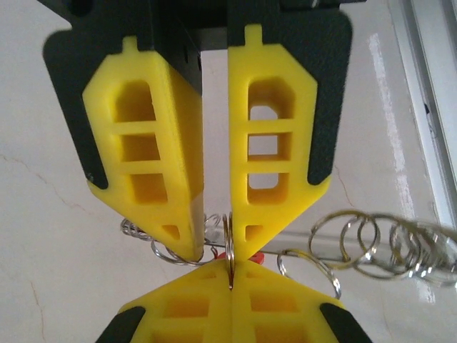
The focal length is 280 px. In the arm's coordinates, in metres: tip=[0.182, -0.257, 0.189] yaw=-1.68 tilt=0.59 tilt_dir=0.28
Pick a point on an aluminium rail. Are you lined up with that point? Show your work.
Aluminium rail: at (429, 107)
Going straight down, the gripper lands at: (279, 224)
Offset right in the picture ≈ 0.132 m
Offset up in the picture ≈ 0.100 m
Picture right, in the arm's axes = (cos(yaw), sin(yaw)) = (cos(-1.68), sin(-1.68)) = (-0.109, -0.994)
Picture up, in the arm's axes = (-sin(yaw), cos(yaw)) = (0.994, -0.109)
Move = offset right × picture right + offset up × picture up = 0.132 × (-0.109, -0.994) + 0.100 × (0.994, -0.109) = (0.085, -0.142) m
Goal = tip + move = (0.182, -0.257) + (0.085, -0.142) = (0.267, -0.399) m
Length of the move = √(0.085² + (-0.142)²) = 0.165 m
Lined up (within 0.02 m)? 0.165 ≥ 0.02, so no
